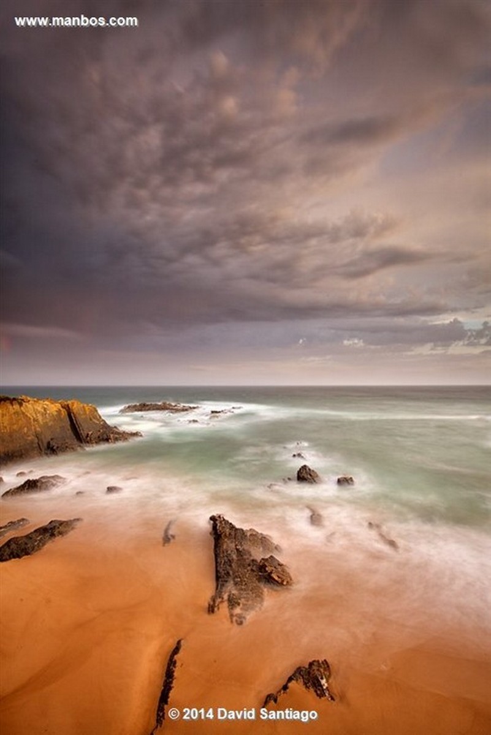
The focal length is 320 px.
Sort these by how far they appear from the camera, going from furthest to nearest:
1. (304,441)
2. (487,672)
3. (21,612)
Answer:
(304,441)
(21,612)
(487,672)

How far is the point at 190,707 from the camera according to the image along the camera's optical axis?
14.6ft

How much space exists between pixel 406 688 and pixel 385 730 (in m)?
0.70

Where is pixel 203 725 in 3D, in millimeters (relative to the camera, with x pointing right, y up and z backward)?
(-557, -4786, -4223)

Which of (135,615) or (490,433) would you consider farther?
(490,433)

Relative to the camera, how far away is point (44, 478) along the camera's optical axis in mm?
12953

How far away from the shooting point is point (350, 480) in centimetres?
1359

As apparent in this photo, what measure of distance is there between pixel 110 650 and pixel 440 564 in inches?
300

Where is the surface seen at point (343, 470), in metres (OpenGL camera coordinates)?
(4.87, -5.13, -15.71)

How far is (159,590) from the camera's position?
671 centimetres

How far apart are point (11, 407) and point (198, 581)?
14492 mm

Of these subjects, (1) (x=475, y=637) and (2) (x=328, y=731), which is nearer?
(2) (x=328, y=731)

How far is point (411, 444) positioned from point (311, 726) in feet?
71.2

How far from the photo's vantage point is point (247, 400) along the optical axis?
7844cm

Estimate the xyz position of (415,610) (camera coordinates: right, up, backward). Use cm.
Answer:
(338, -484, -629)

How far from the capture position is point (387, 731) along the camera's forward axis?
13.9 feet

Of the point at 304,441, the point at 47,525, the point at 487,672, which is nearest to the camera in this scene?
the point at 487,672

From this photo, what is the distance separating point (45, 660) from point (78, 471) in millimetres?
11126

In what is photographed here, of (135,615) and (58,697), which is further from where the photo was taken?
(135,615)

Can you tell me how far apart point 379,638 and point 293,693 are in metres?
1.94

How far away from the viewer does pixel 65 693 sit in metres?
4.59

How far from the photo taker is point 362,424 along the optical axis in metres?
33.9

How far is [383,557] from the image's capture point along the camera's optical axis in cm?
814
